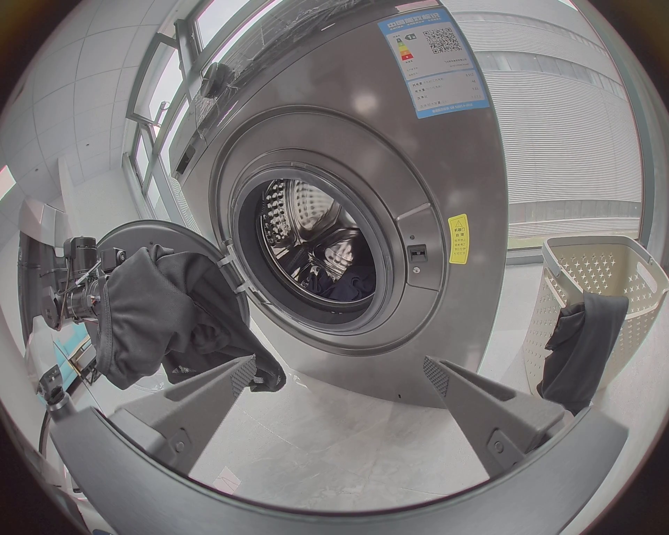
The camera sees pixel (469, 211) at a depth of 0.145 m.
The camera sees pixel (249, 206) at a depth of 0.310 m.
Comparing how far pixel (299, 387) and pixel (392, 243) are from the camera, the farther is pixel (299, 387).
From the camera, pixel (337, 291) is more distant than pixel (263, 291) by 0.062 m.
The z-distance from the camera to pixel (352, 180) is 0.191 m.
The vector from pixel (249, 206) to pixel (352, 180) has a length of 0.216 m.
